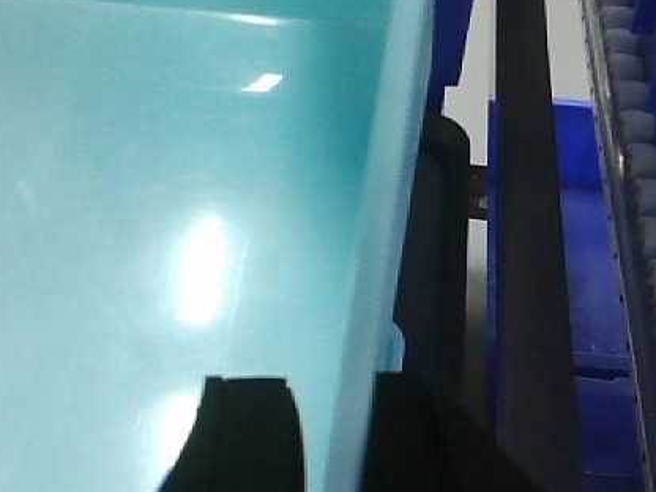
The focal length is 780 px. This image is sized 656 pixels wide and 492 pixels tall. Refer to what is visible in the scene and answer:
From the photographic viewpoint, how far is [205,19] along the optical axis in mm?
241

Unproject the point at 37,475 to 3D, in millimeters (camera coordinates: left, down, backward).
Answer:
(76, 60, -208)

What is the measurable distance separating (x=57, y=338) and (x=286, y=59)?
107 millimetres

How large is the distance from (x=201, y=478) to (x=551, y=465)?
32.7 cm

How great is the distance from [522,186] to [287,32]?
0.285 meters

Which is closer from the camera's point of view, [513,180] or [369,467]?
[369,467]

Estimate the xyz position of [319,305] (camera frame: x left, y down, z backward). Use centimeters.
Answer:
(0.2, 1.7, -22.0)

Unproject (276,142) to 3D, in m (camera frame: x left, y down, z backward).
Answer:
(0.015, -0.031, -0.231)

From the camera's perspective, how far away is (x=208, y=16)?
24.2 centimetres

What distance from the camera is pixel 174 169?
0.725 ft

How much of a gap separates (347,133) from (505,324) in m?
0.232

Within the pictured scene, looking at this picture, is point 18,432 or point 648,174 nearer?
point 18,432

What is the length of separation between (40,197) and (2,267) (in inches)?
0.83

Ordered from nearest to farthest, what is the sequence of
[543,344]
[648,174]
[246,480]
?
1. [246,480]
2. [543,344]
3. [648,174]

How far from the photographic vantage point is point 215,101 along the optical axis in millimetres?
230

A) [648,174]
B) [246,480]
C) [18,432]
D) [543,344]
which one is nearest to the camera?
[246,480]

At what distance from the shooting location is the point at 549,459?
0.384 m

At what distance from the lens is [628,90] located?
0.618m

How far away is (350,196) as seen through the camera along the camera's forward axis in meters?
0.229

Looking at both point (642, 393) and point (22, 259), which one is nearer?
point (22, 259)

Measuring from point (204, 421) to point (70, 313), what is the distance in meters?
0.127

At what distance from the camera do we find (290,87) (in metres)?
0.237

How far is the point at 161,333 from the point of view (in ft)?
0.700
